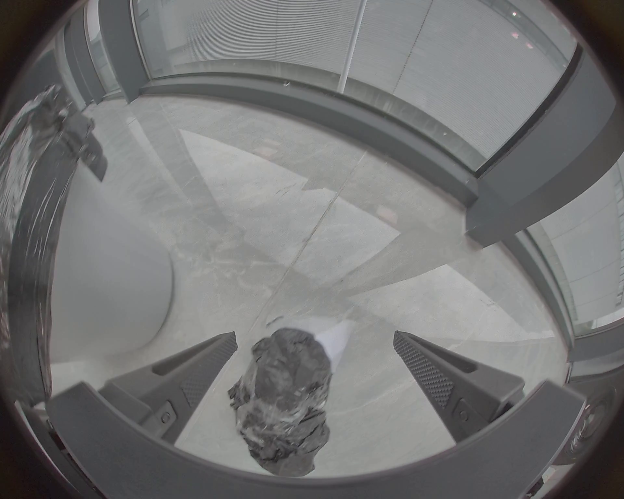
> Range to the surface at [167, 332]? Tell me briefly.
0.167 m from the camera.
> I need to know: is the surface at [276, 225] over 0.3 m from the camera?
No.
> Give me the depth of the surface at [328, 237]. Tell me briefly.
The camera is 0.235 m from the surface at [328, 237].
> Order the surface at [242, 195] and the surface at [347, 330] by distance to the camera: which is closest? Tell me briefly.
The surface at [347, 330] is nearer.
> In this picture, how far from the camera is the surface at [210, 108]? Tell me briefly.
Depth: 0.311 m.
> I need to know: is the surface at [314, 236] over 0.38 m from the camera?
No.
